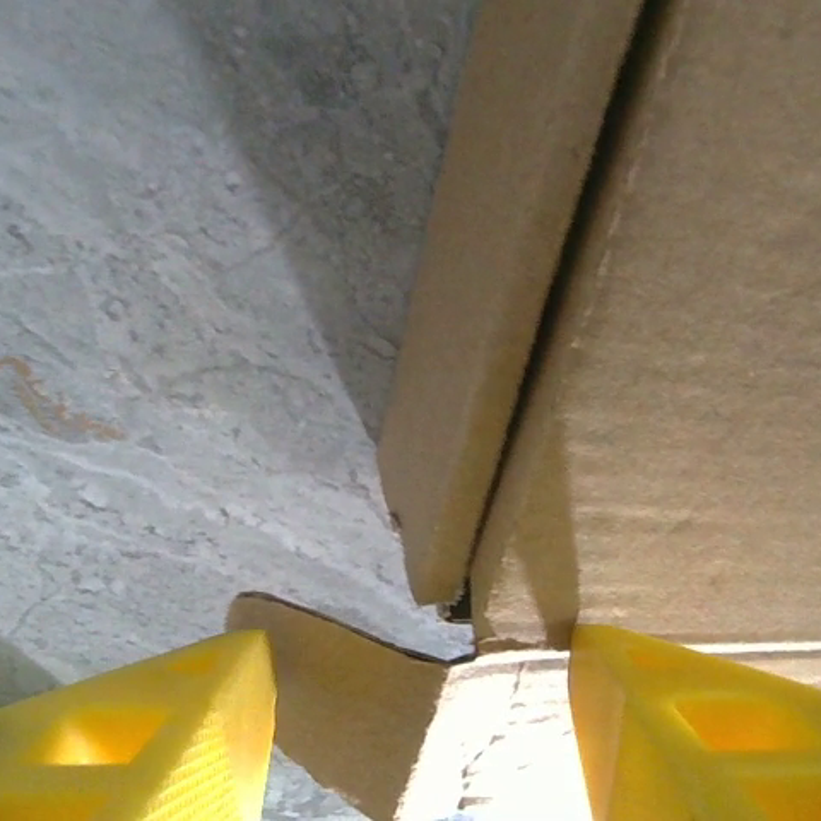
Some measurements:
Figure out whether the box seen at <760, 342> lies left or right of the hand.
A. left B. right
B

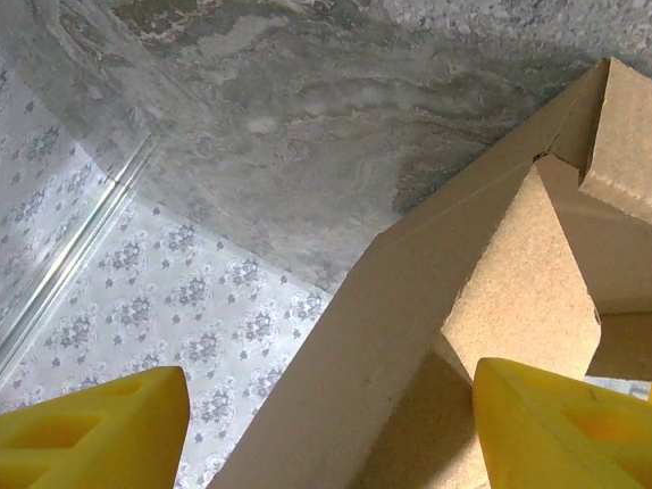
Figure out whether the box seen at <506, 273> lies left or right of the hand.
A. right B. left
A

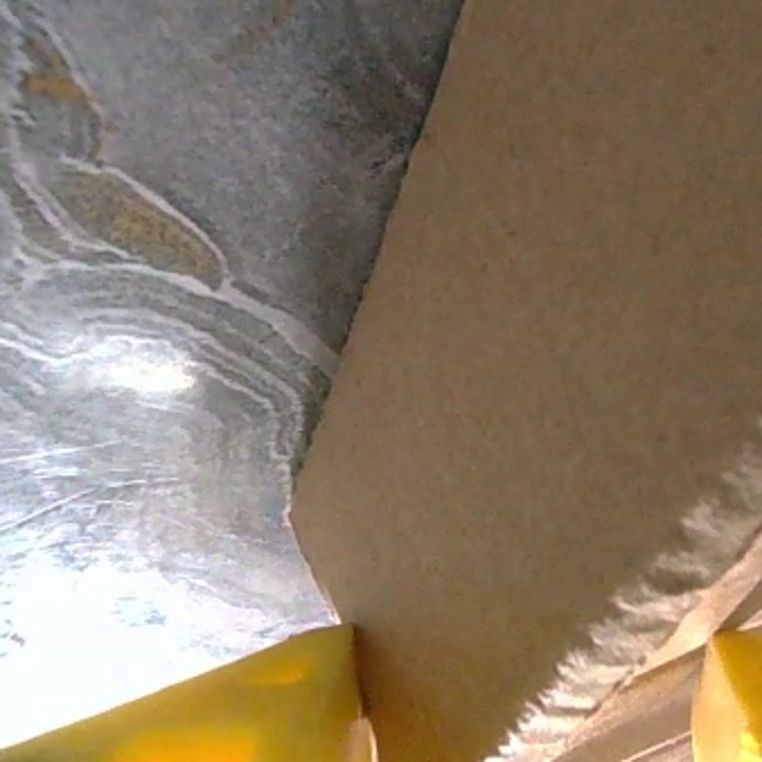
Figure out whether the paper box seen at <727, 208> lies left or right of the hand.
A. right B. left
A

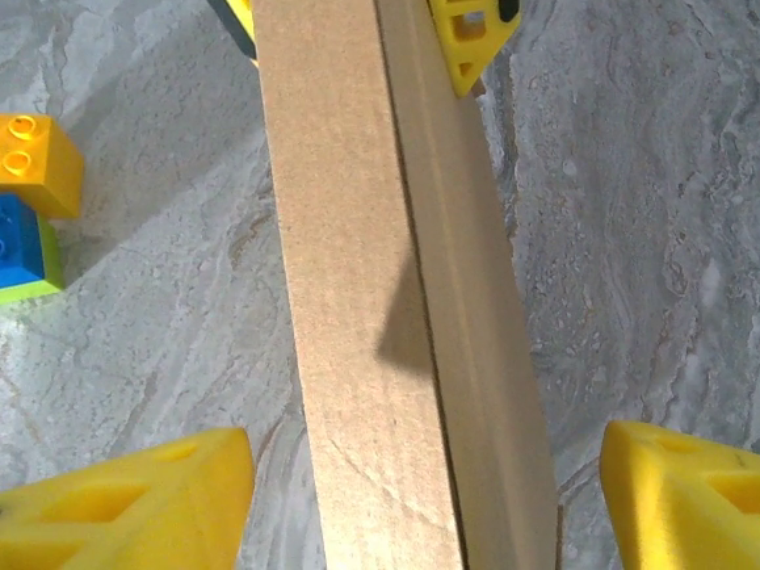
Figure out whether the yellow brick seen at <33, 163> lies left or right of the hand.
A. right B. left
B

